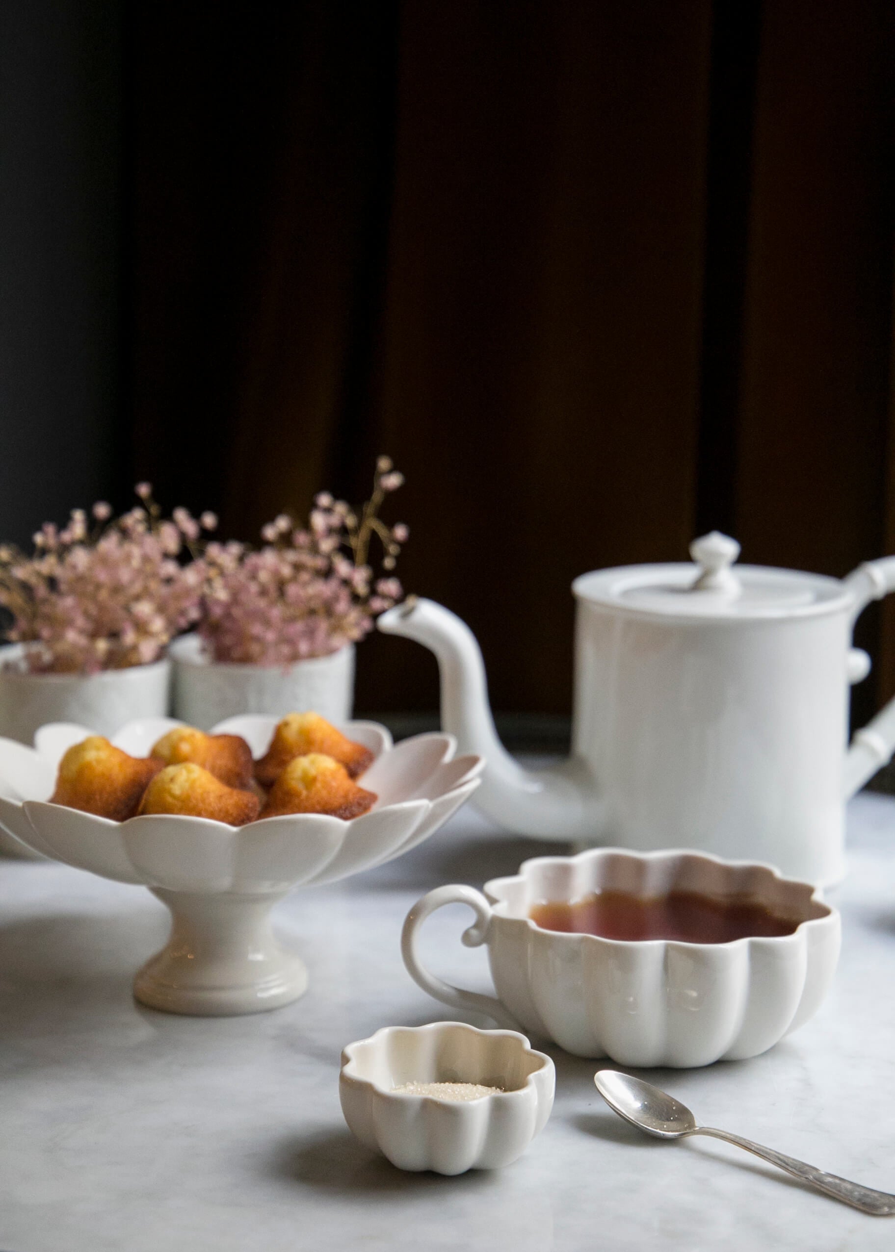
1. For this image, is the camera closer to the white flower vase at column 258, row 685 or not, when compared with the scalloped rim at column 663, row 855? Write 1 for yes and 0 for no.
0
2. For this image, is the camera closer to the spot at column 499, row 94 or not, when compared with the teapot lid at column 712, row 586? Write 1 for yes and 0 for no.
0
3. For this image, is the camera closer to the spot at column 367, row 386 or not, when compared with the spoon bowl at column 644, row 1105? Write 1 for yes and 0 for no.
0
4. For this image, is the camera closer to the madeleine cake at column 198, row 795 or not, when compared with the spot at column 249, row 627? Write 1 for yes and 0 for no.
1
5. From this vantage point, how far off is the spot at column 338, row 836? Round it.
72cm
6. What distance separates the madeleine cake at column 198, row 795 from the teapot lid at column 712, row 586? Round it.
26cm
